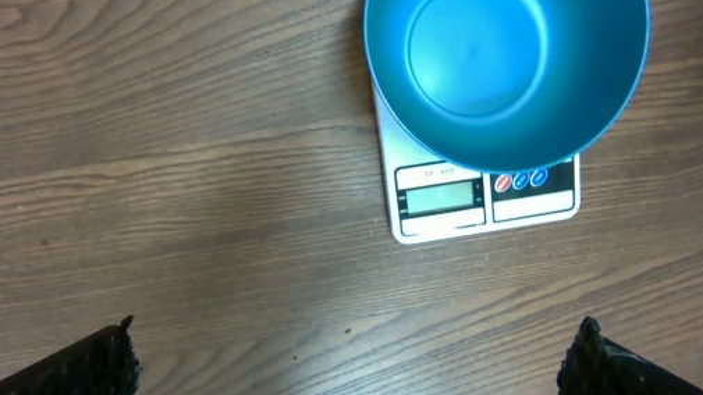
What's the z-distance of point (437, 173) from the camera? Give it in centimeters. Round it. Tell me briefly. Somewhere near 34 centimeters.
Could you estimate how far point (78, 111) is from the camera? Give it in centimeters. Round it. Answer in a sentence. I'd say 34 centimeters.
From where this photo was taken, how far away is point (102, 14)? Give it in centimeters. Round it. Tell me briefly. Roughly 33 centimeters from the viewpoint.
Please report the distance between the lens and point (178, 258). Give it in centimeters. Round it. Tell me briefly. Depth: 36 centimeters.
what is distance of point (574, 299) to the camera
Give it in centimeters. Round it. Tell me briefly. 38 centimeters, roughly.
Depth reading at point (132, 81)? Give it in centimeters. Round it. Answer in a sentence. The camera is 34 centimeters from point (132, 81).
